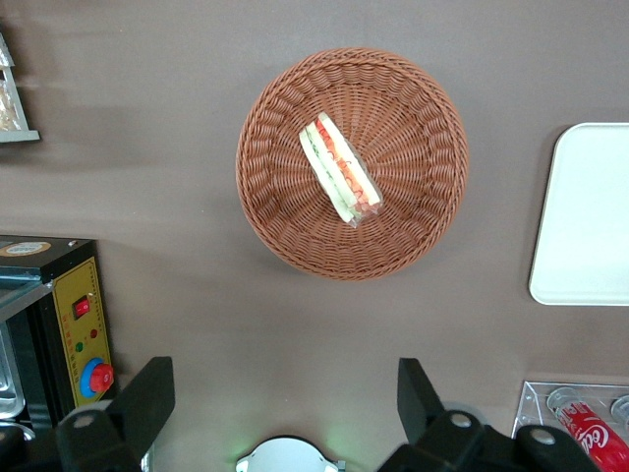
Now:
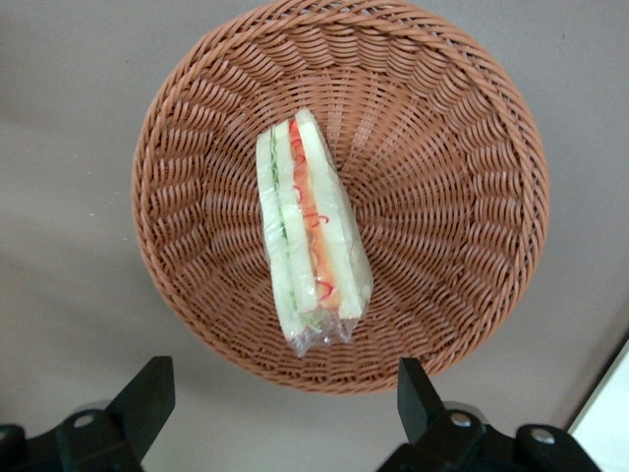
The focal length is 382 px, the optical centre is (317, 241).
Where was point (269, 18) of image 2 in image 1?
[296, 70]
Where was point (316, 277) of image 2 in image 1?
[353, 190]
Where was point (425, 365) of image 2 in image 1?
[424, 242]
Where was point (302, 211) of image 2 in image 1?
[336, 162]
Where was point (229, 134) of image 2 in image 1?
[280, 138]
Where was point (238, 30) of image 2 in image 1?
[282, 81]
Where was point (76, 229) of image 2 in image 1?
[194, 222]
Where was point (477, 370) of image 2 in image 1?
[462, 248]
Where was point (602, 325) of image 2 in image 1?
[527, 198]
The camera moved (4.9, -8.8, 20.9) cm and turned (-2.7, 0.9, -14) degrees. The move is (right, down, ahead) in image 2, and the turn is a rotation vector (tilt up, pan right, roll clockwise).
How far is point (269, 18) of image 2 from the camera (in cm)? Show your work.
Same point in image 1: (296, 70)
Lens distortion: small
Without the rotation = (296, 70) rotated by (2.7, -0.9, 14) degrees = (335, 47)
Parallax in x = 335 - 269 = 66 px
Pixels from centre = 335 - 317 = 18 px
Depth = (focal length × move right - pixels from centre × move ahead) / parallax = (382 × 4.9 - 18 × 20.9) / 66 = (1871.8 - 376.2) / 66 = 1495.6 / 66 = 22.7 cm
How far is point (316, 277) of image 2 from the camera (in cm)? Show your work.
Same point in image 1: (353, 190)
Lens distortion: small
Without the rotation = (353, 190) rotated by (2.7, -0.9, 14) degrees = (361, 181)
Parallax in y = 181 - 277 = -96 px
Pixels from centre = 181 - 241 = -60 px
Depth = (focal length × move down - pixels from centre × move ahead) / parallax = (382 × (-8.8) - (-60) × 20.9) / (-96) = (-3361.6 - (-1254)) / (-96) = -2107.6 / (-96) = 22.0 cm
